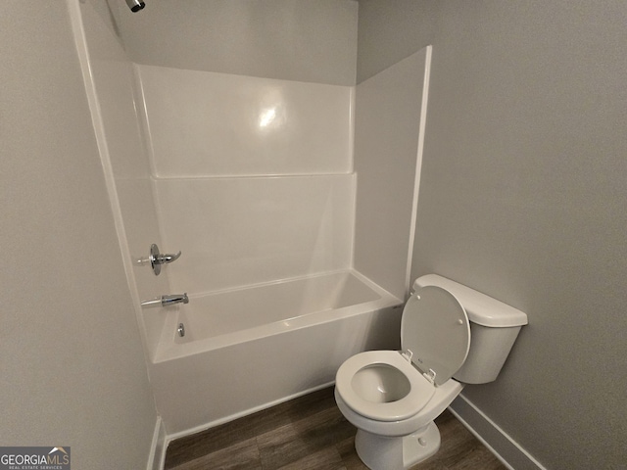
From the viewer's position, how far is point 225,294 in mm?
1802

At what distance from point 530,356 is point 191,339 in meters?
1.80

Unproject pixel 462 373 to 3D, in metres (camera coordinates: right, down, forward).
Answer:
(0.64, 0.60, 1.05)

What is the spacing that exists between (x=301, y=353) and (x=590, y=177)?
1393mm

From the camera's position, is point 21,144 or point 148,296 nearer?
point 21,144

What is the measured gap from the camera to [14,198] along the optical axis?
0.45 meters

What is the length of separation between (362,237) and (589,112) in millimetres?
1363

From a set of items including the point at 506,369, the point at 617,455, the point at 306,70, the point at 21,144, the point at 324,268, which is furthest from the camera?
the point at 324,268

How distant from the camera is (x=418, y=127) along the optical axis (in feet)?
4.33

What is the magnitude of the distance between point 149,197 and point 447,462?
203cm

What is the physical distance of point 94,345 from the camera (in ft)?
2.18

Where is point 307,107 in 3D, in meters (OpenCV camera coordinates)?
(-0.05, -0.95, 1.82)

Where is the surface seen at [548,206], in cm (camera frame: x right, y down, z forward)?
(83, -10, 87)

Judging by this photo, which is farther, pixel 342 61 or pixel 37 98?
pixel 342 61

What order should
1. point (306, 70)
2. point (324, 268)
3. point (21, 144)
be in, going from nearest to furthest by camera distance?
point (21, 144) < point (306, 70) < point (324, 268)

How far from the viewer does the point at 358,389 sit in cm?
112

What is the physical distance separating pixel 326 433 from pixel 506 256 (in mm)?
1204

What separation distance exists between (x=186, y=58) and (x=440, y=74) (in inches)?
57.5

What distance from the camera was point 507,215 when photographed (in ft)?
3.27

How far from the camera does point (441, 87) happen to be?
120 cm

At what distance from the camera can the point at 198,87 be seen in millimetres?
1548

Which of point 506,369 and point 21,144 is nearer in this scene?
point 21,144

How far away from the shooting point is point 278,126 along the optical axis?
1.77 meters
